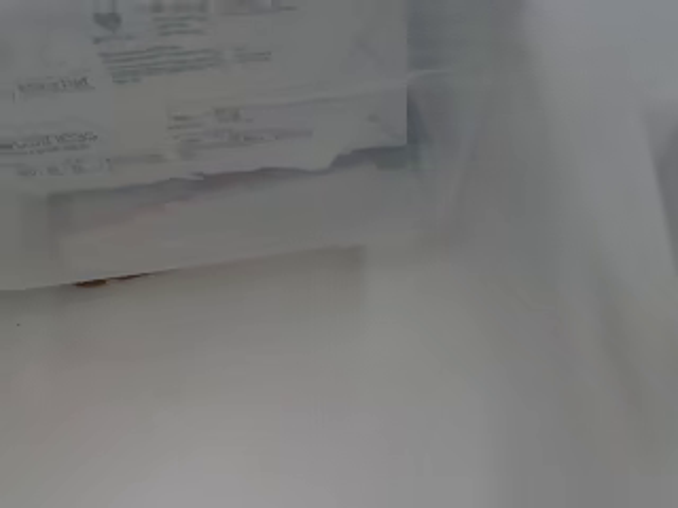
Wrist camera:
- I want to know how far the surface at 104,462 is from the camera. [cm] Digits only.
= 28
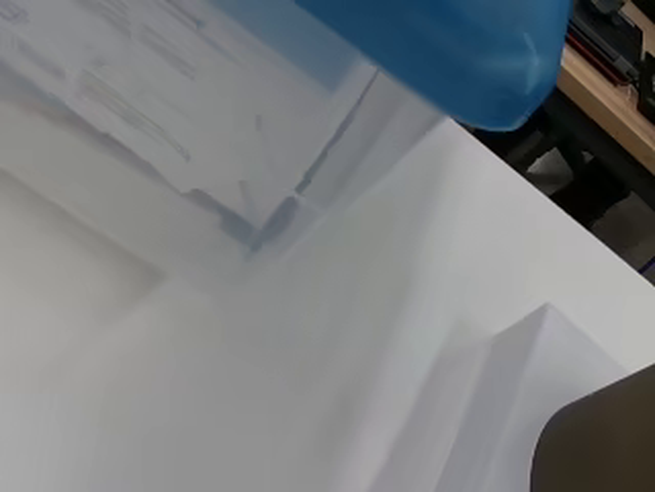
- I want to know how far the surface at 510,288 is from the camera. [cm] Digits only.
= 48
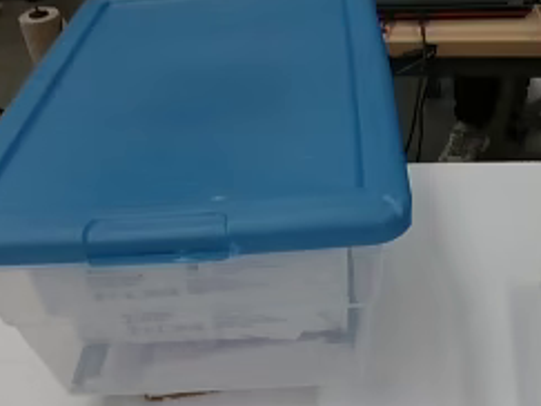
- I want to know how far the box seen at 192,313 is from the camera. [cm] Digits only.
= 46
